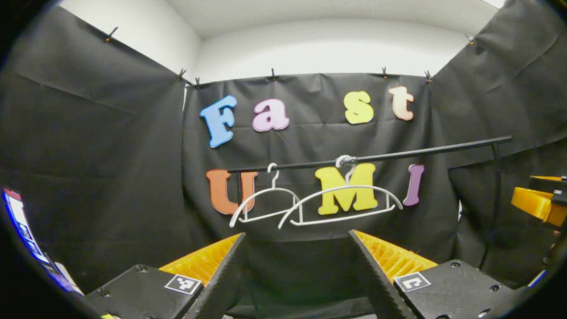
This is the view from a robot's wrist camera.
* **deeper of the surface at (222, 159) and the surface at (156, 220):** the surface at (222, 159)
* **the surface at (266, 84) depth (from camera):** 112 cm
* **the surface at (170, 92) depth estimate:** 100 cm
